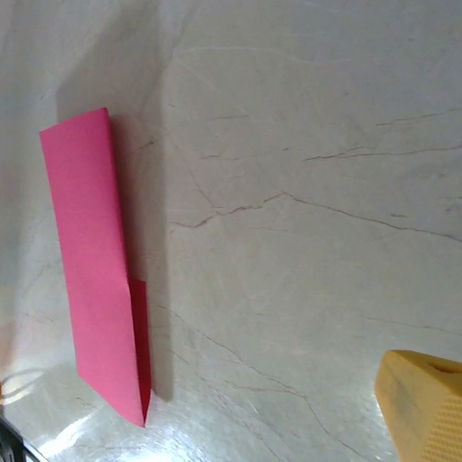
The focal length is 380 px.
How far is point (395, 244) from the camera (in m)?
0.127
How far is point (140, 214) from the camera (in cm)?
21.9
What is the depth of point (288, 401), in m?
0.166
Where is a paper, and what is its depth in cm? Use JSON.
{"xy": [91, 260], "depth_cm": 25.0}
